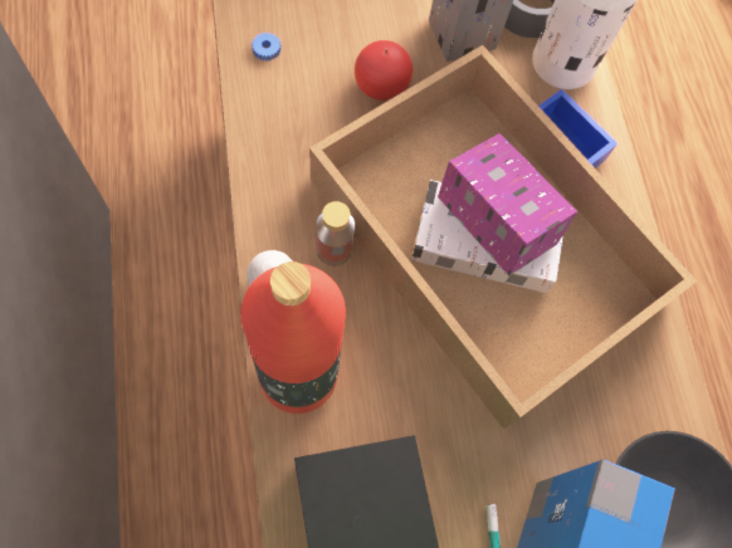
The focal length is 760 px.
1. Which sits closer to the camera, the gear near (264, 42) or the box near (504, 204), in this frame? Answer in a sentence.
Of the box near (504, 204) and the gear near (264, 42), the one nearer the lens is the box.
2. What depth does the camera see the spot at pixel (454, 11) at? Answer in a sentence.
The camera sees the spot at pixel (454, 11) at a depth of 946 millimetres.
3. Can you tell how much farther the camera is from the spot at pixel (547, 298) than from the bottle near (294, 334)? Answer in a sentence.
The range offset of the spot at pixel (547, 298) beyond the bottle near (294, 334) is 302 millimetres.
4. What's the distance between the gear near (264, 42) and the bottle near (294, 334)? Answer in a sentence.
The distance from the gear near (264, 42) to the bottle near (294, 334) is 541 millimetres.
5. Out of the spot at pixel (116, 497) and the spot at pixel (574, 11), which is closer in? Answer in a sentence.
In the depth comparison of the spot at pixel (116, 497) and the spot at pixel (574, 11), the closer one is the spot at pixel (574, 11).
6. What's the depth to the spot at pixel (637, 226)? Answer in a sentence.
The scene depth at the spot at pixel (637, 226) is 871 millimetres.
7. From the camera, how far is the spot at pixel (516, 125)? Answer in a sentence.
In camera coordinates, the spot at pixel (516, 125) has a depth of 964 millimetres.
